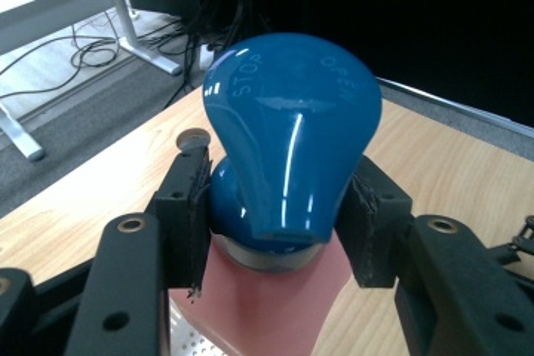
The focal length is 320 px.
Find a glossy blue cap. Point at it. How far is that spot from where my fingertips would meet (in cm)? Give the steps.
Where the fingertips would meet: at (278, 183), depth ≈ 11.2 cm
Glossy blue cap: at (294, 101), depth ≈ 7.4 cm
Forward = object depth - fingertip depth = 7.4 - 11.2 = -3.8 cm
Right of the fingertips ≈ 0.0 cm
Down from the fingertips ≈ -1.9 cm
Straight-line distance = √(forward² + right² + down²) = √((-3.8)² + 0.0² + (-1.9)²) = 4.2 cm
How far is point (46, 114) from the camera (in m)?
1.502
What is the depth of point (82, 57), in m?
1.787
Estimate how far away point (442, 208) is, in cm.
37.3
